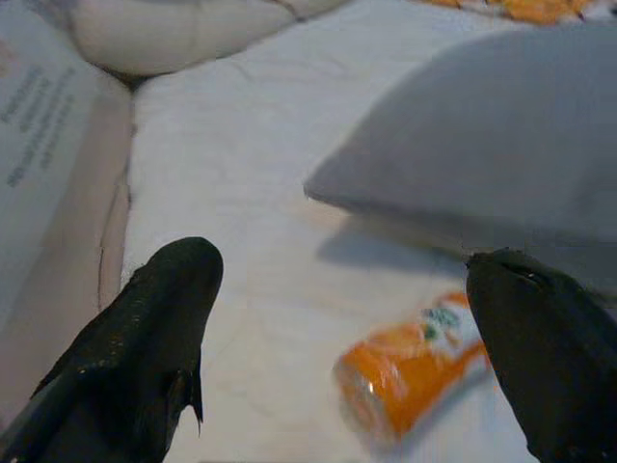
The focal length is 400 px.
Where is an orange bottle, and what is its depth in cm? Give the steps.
Position in the image: (410, 370)
Opposite edges: (391, 326), (434, 405)
Span in the image = √((434 - 391)² + (405 - 326)²) = 90 px
Real span ≈ 4.9 cm
Distance = focal length × real span / span in the image = 400 × 4.9 / 90 = 21.8 cm
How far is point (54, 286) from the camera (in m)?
0.381
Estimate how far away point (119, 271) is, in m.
0.437
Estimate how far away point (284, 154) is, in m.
0.536
